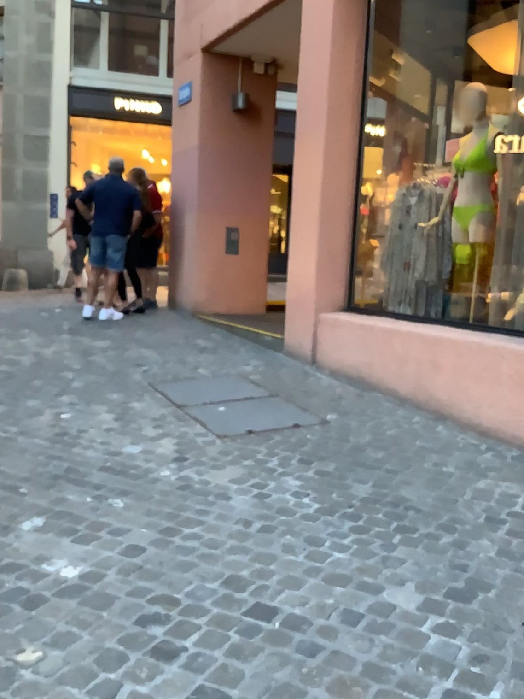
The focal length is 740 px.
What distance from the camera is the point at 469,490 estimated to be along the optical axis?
130 inches

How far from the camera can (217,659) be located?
6.59ft

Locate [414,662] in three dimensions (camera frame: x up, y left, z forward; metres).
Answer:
(-0.85, -0.41, 1.99)

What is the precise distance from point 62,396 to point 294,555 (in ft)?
8.85

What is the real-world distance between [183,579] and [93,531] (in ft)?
1.81

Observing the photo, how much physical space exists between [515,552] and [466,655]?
0.74 meters

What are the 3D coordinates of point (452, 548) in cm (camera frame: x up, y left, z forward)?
(-73, -70, 270)

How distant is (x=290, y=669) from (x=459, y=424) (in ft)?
8.61

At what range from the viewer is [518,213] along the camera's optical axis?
15.4ft

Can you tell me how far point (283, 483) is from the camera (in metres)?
3.39

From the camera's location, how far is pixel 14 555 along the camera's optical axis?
8.67 ft

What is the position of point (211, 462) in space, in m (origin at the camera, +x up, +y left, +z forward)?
(-0.56, 0.25, 3.67)

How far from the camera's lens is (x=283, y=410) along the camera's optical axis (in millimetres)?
4592

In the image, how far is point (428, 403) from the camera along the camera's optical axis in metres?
4.61

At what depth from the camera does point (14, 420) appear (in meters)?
4.35

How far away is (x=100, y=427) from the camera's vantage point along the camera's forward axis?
4.23 m

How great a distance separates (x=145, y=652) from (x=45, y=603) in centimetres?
44
